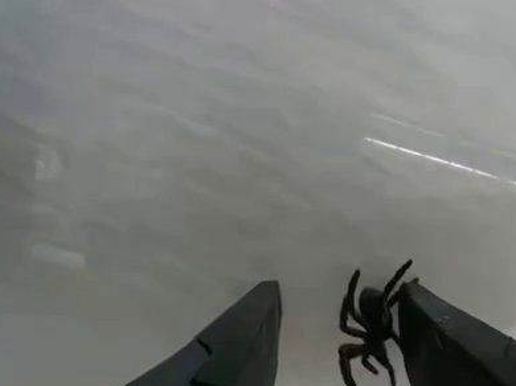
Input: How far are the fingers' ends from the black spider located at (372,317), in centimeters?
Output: 1.2
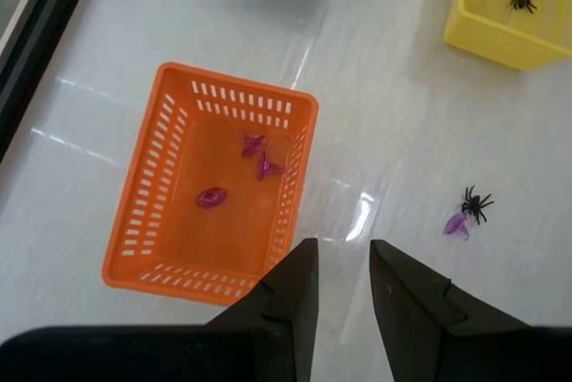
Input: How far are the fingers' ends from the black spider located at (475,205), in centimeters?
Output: 23.9
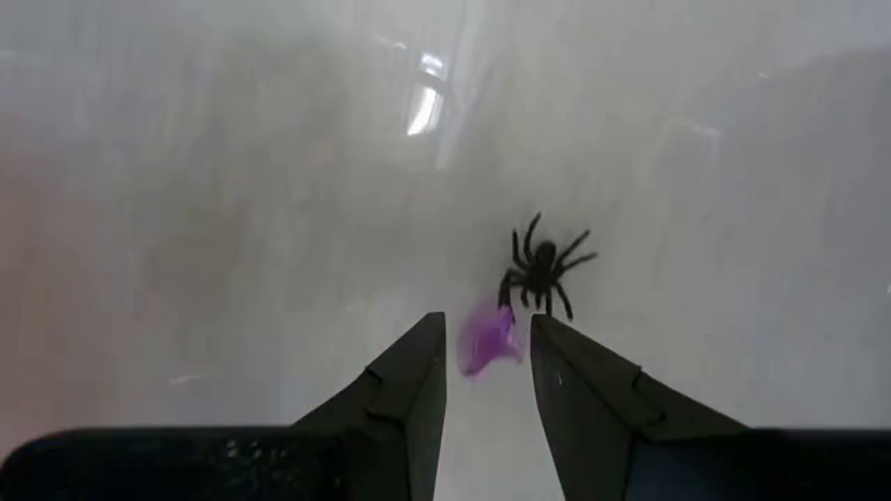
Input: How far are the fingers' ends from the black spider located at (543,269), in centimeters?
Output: 3.7
